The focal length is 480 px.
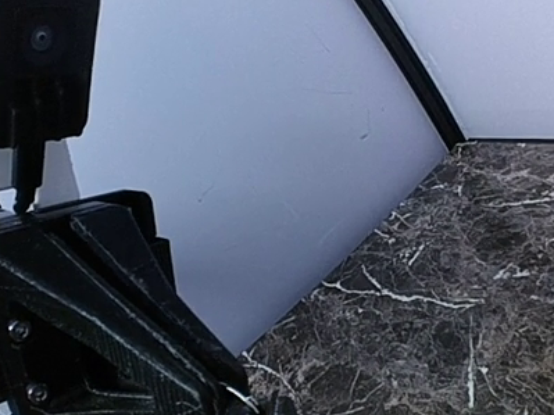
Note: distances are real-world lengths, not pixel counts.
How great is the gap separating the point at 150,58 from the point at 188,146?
0.461 feet

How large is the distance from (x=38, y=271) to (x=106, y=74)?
58.7 centimetres

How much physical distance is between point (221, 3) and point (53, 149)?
61.3cm

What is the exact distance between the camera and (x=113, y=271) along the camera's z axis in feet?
0.39

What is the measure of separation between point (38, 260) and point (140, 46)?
1.967 ft

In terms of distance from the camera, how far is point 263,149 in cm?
73.0

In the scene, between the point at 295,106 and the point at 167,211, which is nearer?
the point at 167,211

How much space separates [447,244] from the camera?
0.60m

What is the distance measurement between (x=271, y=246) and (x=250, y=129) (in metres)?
0.18

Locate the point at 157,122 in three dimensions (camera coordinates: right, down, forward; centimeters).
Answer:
(-17.2, -12.2, 66.5)

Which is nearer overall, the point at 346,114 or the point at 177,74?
the point at 177,74

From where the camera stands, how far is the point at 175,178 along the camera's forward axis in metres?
0.69

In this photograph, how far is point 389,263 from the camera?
655 millimetres

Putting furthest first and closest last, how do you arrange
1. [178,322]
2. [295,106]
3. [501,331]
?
[295,106]
[501,331]
[178,322]

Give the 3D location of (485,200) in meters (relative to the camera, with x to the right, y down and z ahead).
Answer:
(0.289, -0.007, 0.619)

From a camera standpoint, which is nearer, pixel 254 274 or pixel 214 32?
pixel 214 32

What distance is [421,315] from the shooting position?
53.0cm

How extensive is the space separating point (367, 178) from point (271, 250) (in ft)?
0.68

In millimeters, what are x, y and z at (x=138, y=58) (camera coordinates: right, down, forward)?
(-200, -213, 643)

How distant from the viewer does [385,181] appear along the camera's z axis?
0.82m

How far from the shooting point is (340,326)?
610 millimetres

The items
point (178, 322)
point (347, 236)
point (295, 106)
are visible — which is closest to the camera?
point (178, 322)

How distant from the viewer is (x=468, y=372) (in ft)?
1.38
